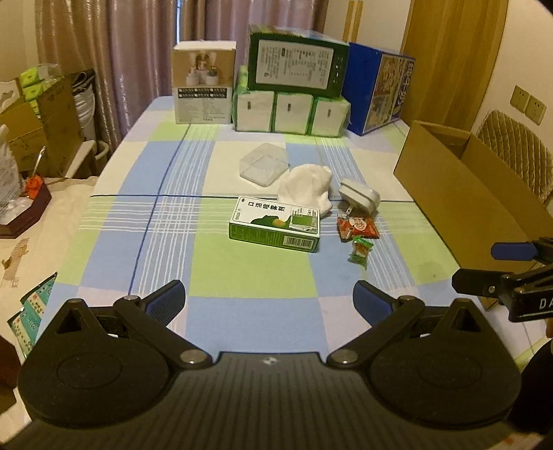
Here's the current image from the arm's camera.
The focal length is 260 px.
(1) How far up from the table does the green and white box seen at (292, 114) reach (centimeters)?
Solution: 8.8cm
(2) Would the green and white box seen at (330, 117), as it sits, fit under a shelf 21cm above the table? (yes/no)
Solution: Yes
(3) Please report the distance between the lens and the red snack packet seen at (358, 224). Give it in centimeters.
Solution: 36.0cm
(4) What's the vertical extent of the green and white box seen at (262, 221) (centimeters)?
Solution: 2.9cm
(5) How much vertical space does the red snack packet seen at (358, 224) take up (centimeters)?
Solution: 1.6cm
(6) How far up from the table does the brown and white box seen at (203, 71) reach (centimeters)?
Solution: 18.5cm
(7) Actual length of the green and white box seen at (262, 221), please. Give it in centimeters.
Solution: 11.3cm
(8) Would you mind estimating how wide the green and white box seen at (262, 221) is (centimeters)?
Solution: 5.9cm
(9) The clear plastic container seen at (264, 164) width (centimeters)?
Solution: 6.6cm
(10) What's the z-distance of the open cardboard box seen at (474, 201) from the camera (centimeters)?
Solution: 29.6cm
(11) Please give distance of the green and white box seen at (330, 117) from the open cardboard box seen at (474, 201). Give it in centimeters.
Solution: 35.6cm
